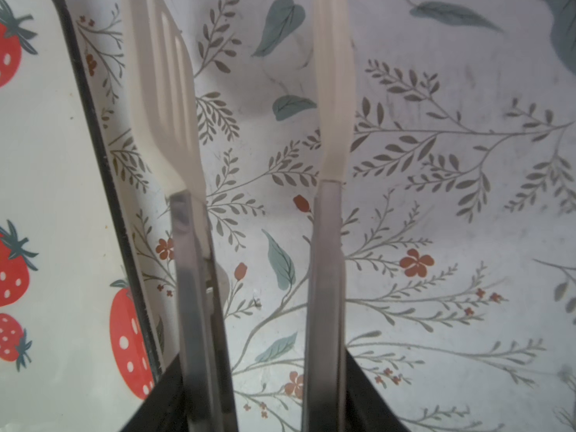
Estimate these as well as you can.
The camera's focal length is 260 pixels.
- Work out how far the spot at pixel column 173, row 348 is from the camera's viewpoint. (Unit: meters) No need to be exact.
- Looks like 0.16 meters.
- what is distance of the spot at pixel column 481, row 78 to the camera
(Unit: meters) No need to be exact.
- The spot at pixel column 481, row 78 sits about 0.13 meters away.
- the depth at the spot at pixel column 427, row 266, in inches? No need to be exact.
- 5 inches from the camera.
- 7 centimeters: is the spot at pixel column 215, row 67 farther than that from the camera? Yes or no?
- yes
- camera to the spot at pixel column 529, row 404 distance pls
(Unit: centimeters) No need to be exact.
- Around 14 centimeters.
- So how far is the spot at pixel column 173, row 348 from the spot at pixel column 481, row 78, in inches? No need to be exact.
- Close to 8 inches.
